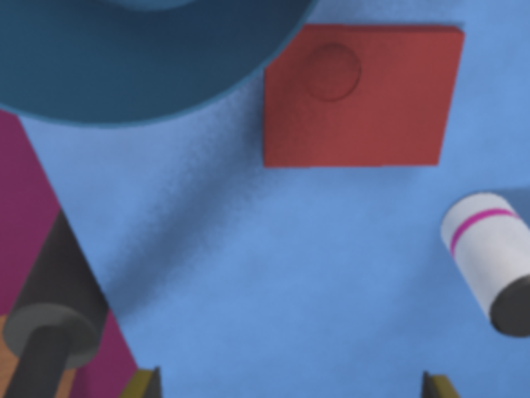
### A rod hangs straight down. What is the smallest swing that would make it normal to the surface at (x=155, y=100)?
about 89°

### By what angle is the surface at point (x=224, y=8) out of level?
about 77°

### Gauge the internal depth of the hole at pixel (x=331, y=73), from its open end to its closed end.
about 0.5 cm

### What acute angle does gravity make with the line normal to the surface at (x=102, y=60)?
about 82°

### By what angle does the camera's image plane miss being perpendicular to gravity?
about 31°

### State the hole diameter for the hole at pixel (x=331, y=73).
about 4.4 cm

